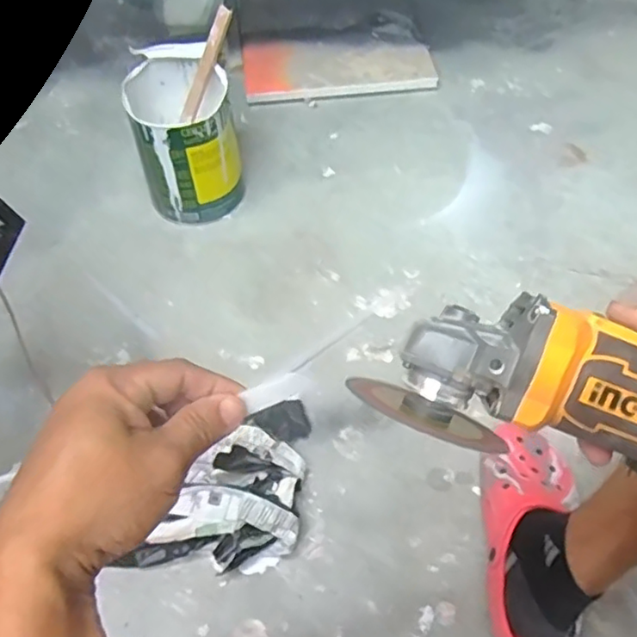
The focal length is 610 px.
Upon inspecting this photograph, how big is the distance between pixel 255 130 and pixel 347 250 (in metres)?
0.359

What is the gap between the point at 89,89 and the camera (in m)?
1.271

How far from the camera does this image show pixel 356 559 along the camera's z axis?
717mm

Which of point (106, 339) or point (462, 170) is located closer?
point (106, 339)

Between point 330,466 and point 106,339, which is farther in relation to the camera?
point 106,339

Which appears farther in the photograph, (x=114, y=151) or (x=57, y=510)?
(x=114, y=151)

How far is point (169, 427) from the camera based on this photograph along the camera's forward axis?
0.291 m

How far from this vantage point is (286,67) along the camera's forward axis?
1.248 m

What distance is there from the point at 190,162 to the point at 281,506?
20.79 inches

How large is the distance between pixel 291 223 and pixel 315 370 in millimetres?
295

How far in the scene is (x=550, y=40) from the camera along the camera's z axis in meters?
1.365

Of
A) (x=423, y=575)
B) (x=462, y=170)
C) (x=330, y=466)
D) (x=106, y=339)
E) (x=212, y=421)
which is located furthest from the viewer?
(x=462, y=170)

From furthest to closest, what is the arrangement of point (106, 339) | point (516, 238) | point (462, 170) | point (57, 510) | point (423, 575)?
1. point (462, 170)
2. point (516, 238)
3. point (106, 339)
4. point (423, 575)
5. point (57, 510)

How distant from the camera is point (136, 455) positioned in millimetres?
261

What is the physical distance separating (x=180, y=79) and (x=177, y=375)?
81.2 cm

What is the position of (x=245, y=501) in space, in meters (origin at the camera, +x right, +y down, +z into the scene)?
(-0.084, 0.212, 0.702)

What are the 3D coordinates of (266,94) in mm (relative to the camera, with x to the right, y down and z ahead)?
(-104, -449, 1214)

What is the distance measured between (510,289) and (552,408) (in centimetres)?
64.3

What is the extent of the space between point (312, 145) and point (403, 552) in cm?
75.4

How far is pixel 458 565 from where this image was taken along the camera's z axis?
0.707 m

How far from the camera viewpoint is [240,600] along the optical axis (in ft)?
2.271

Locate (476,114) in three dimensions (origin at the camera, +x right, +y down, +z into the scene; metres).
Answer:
(0.313, -0.404, 1.201)

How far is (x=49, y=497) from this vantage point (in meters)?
0.238
